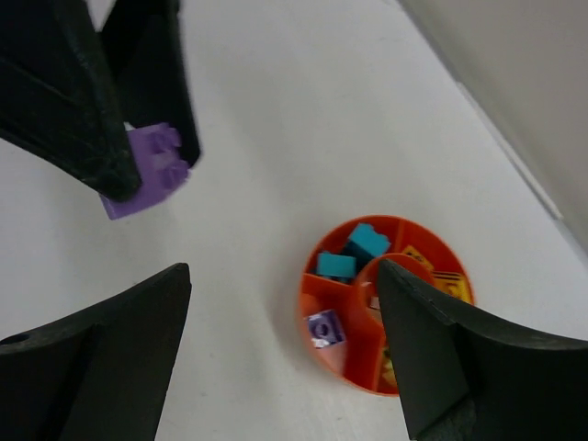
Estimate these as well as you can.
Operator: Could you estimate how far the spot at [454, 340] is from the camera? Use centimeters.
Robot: 7.7 cm
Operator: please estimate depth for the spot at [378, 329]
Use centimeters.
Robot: 27.5 cm
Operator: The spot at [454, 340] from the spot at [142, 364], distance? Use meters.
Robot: 0.084 m
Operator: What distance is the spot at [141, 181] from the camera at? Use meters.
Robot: 0.150 m
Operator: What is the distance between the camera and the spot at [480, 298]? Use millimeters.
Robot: 403 mm
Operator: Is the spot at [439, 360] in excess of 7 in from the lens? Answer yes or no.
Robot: no
